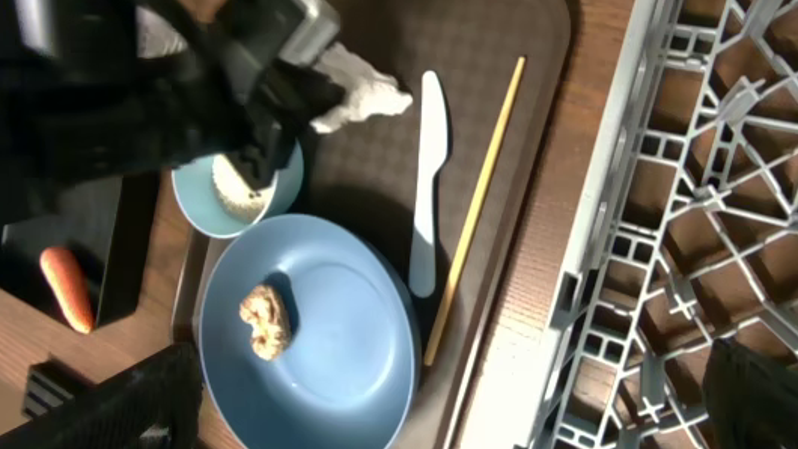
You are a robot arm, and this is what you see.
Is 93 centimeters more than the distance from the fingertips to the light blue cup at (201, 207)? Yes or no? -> yes
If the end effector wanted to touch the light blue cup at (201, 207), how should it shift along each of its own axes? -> left 22.1 centimeters, down 10.4 centimeters and forward 30.6 centimeters
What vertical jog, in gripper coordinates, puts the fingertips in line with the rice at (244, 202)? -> down 10.1 centimeters
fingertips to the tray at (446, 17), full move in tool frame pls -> left 1.0 centimeters, up 4.7 centimeters and forward 32.7 centimeters
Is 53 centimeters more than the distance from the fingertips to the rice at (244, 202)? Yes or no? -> yes
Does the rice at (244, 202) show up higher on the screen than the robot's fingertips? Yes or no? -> yes
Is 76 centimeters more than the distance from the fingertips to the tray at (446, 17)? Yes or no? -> yes
